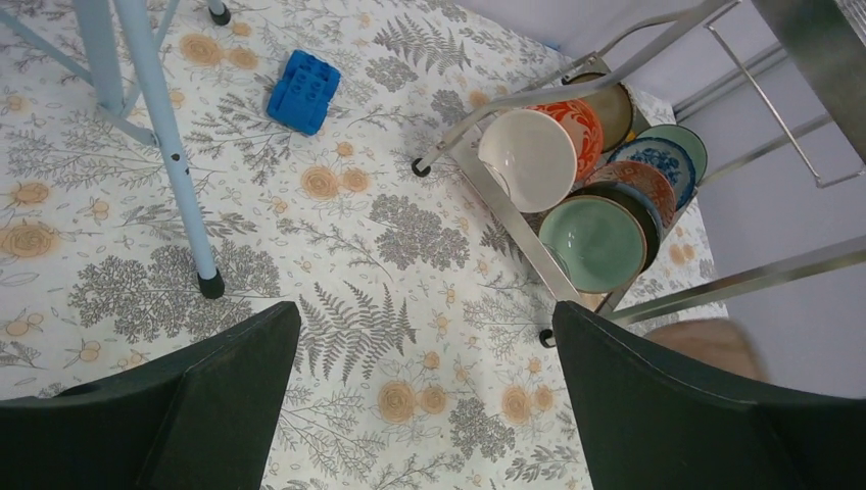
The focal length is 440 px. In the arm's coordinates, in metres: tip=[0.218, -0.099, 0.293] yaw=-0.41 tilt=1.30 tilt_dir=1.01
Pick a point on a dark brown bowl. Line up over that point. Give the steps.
Dark brown bowl: pixel (593, 189)
Going straight down, the gripper lands at: (274, 379)
Gap right in the image: about 0.292 m
Gap up in the image: about 0.211 m
Image right, in the arm's axes = (cos(yaw), sin(yaw)) = (cos(-0.41), sin(-0.41)) = (0.917, -0.399)
Image up, in the arm's axes = (-sin(yaw), cos(yaw)) = (0.399, 0.917)
Move = gap right * image right + gap up * image up = 0.292 * (0.917, -0.399) + 0.211 * (0.399, 0.917) = (0.352, 0.077) m
Goal = tip + move = (0.218, -0.099) + (0.352, 0.077) = (0.570, -0.022) m
Length of the move = sqrt(0.352^2 + 0.077^2) = 0.360 m
Lined up to begin with (within 0.02 m)? 0.360 >= 0.02, so no
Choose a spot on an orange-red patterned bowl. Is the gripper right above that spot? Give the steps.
Orange-red patterned bowl: pixel (572, 112)
Going straight down, the gripper lands at: (274, 379)
Gap right in the image: about 0.250 m
Gap up in the image: about 0.285 m
Image right, in the arm's axes = (cos(yaw), sin(yaw)) = (cos(-0.41), sin(-0.41)) = (0.917, -0.399)
Image up, in the arm's axes = (-sin(yaw), cos(yaw)) = (0.399, 0.917)
Move = gap right * image right + gap up * image up = 0.250 * (0.917, -0.399) + 0.285 * (0.399, 0.917) = (0.343, 0.162) m
Goal = tip + move = (0.218, -0.099) + (0.343, 0.162) = (0.561, 0.063) m
Length of the move = sqrt(0.343^2 + 0.162^2) = 0.379 m
Lined up (within 0.02 m)? 0.379 >= 0.02, so no
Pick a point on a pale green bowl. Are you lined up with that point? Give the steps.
Pale green bowl: pixel (590, 234)
Going straight down, the gripper lands at: (274, 379)
Gap right in the image: about 0.313 m
Gap up in the image: about 0.172 m
Image right, in the arm's axes = (cos(yaw), sin(yaw)) = (cos(-0.41), sin(-0.41)) = (0.917, -0.399)
Image up, in the arm's axes = (-sin(yaw), cos(yaw)) = (0.399, 0.917)
Move = gap right * image right + gap up * image up = 0.313 * (0.917, -0.399) + 0.172 * (0.399, 0.917) = (0.356, 0.033) m
Goal = tip + move = (0.218, -0.099) + (0.356, 0.033) = (0.574, -0.066) m
Length of the move = sqrt(0.356^2 + 0.033^2) = 0.358 m
Lined up (within 0.02 m)? 0.358 >= 0.02, so no
